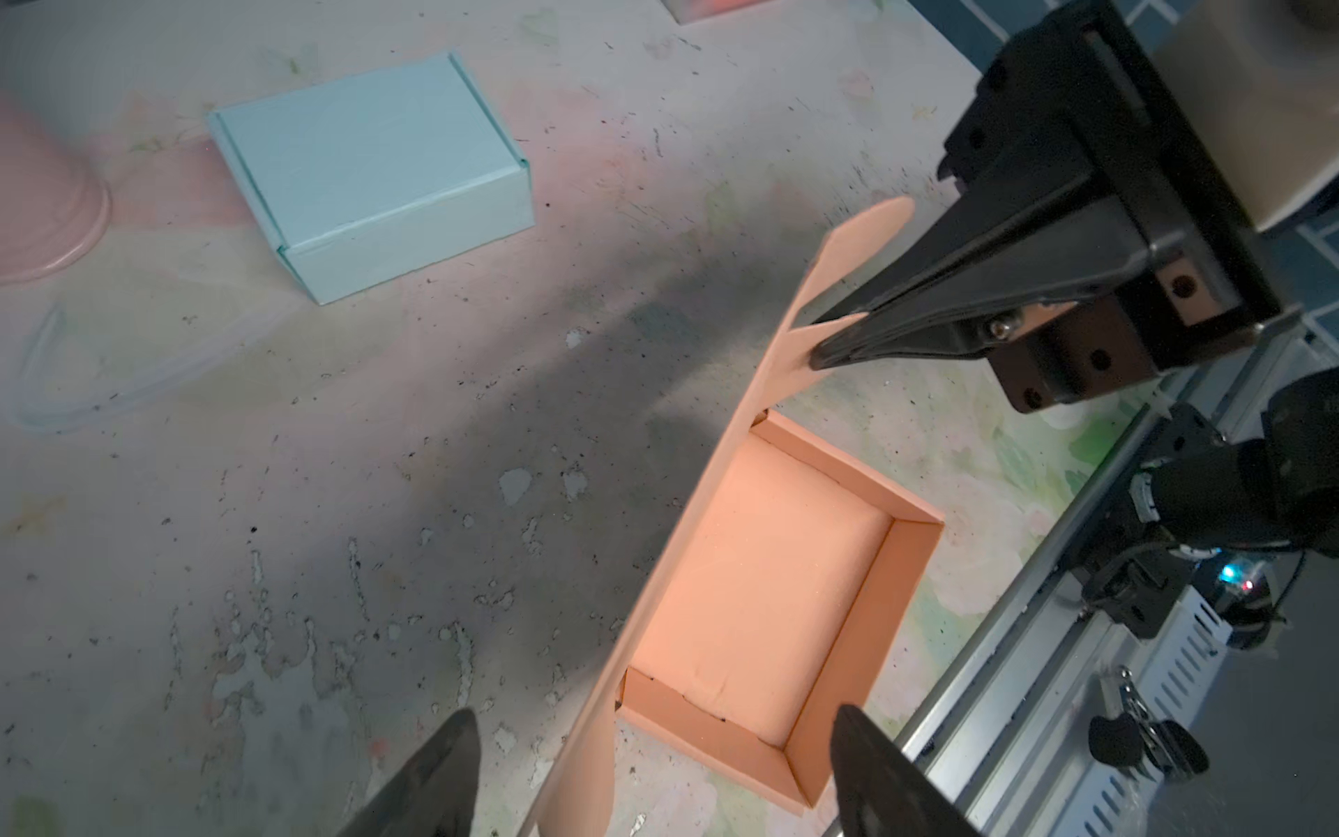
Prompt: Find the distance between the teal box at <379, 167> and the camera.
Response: 28.2 cm

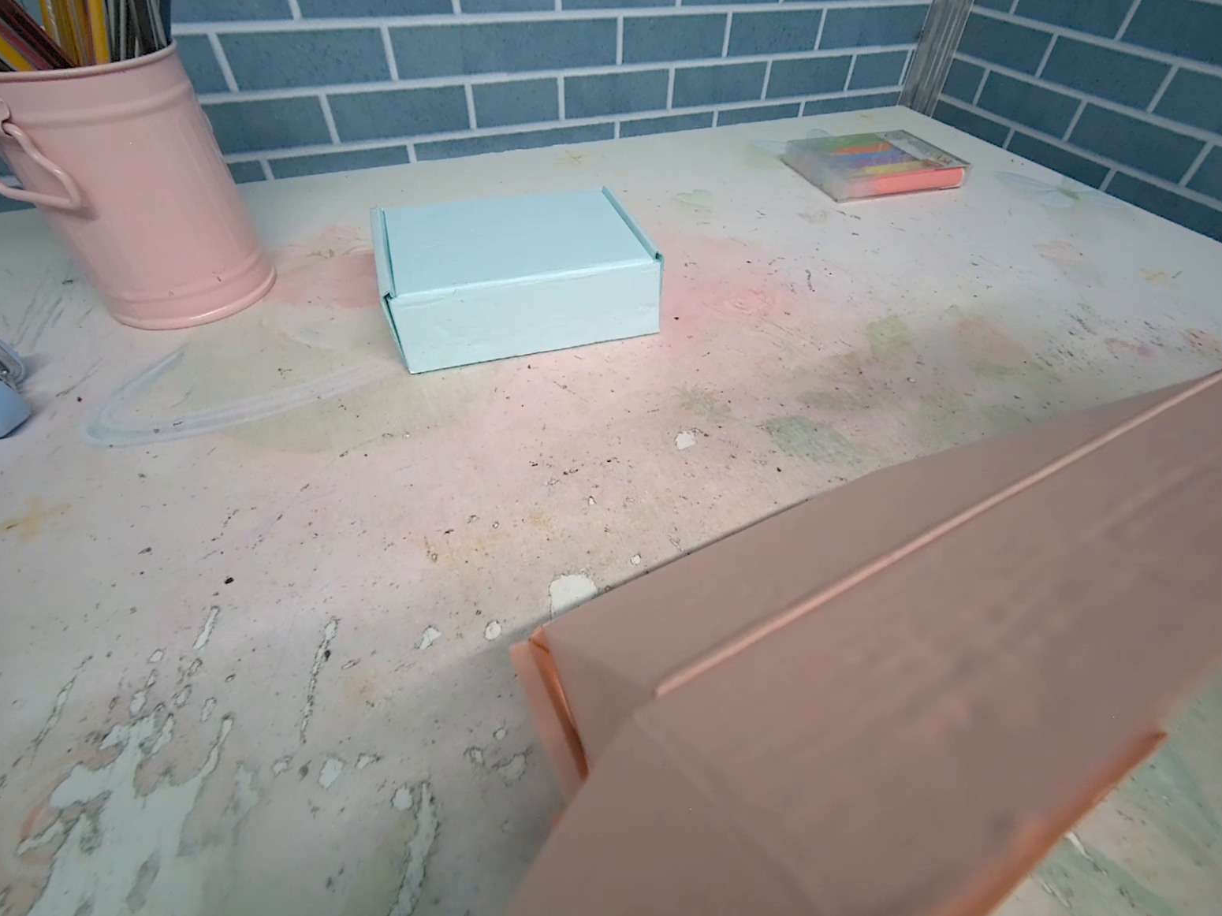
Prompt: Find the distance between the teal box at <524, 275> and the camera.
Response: 28.7 cm

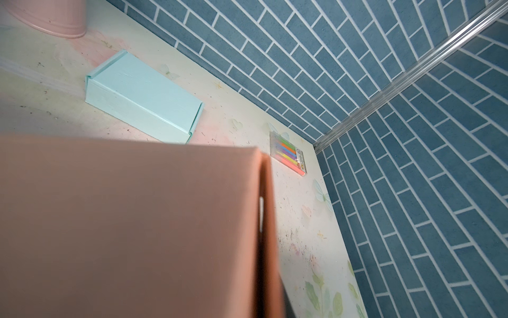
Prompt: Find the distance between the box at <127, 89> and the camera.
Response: 27.7 cm

